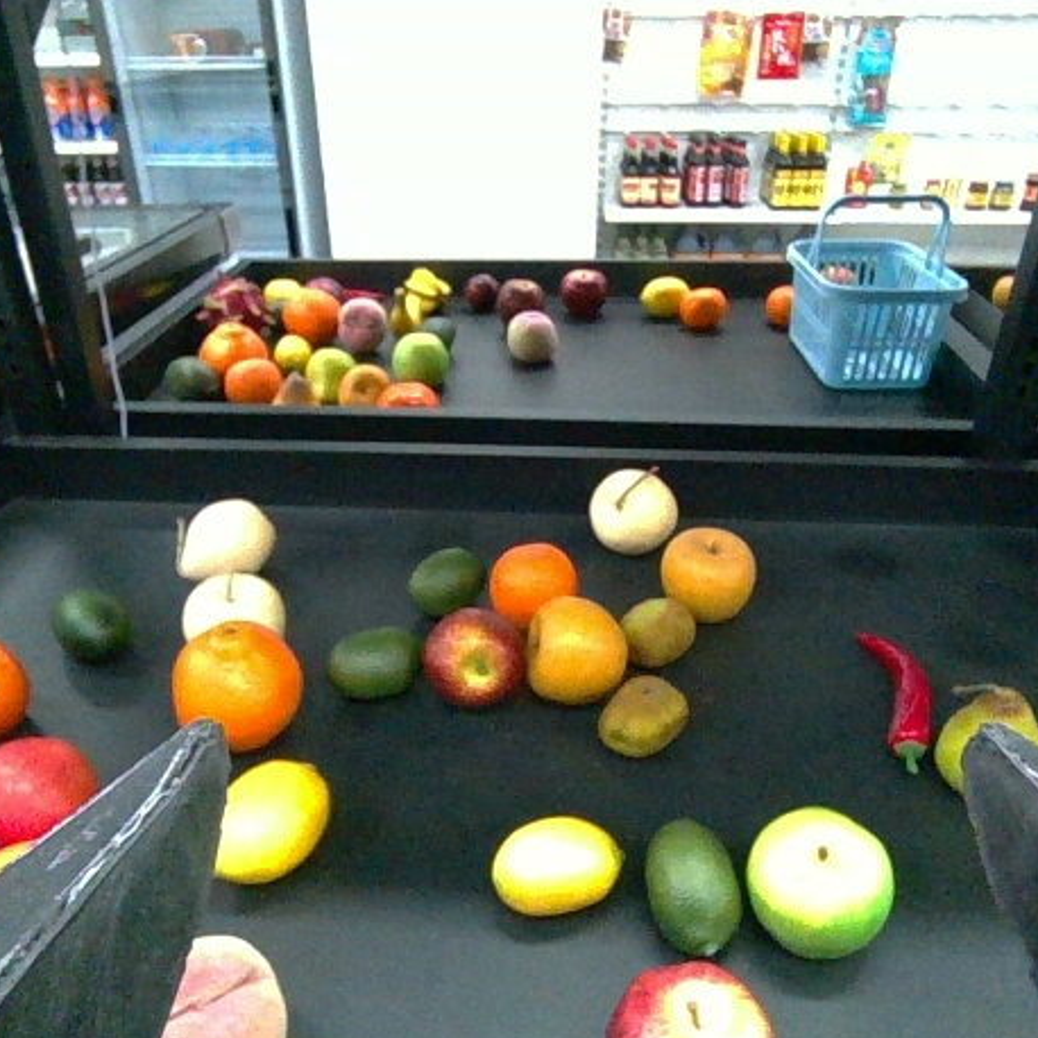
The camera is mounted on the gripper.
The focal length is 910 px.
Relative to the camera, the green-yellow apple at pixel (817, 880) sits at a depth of 51 centimeters.
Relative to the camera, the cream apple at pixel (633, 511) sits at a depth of 90 centimeters.
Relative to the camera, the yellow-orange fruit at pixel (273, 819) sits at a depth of 56 centimeters.
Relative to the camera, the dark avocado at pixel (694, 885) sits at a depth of 52 centimeters.
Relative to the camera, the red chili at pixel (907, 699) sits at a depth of 69 centimeters.
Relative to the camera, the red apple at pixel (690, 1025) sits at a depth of 43 centimeters.
